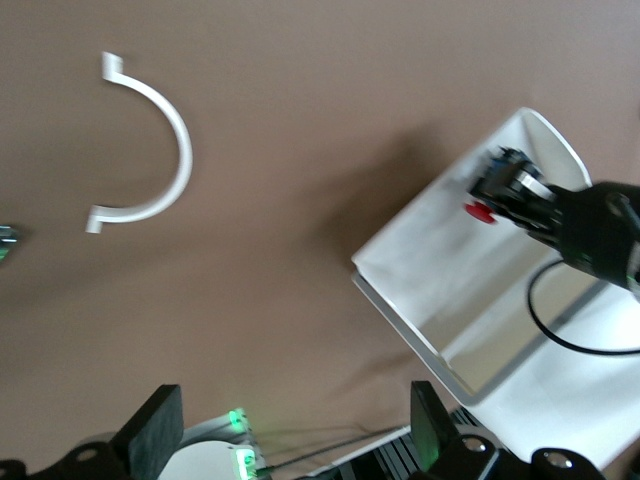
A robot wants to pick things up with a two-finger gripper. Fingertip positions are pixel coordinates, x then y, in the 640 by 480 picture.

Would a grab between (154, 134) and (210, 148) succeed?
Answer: Yes

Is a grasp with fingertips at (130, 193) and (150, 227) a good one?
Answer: Yes

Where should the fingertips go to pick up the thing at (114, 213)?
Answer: [[169, 162], [199, 168]]

